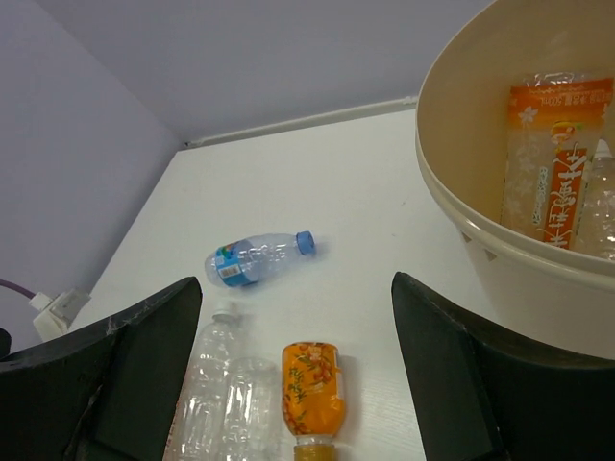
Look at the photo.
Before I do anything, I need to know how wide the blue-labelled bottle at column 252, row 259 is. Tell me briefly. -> Around 6.4 centimetres, I'd say.
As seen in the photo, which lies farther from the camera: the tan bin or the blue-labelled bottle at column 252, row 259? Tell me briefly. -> The blue-labelled bottle is the more distant one.
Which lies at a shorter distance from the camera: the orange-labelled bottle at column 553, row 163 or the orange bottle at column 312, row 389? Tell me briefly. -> It's the orange-labelled bottle.
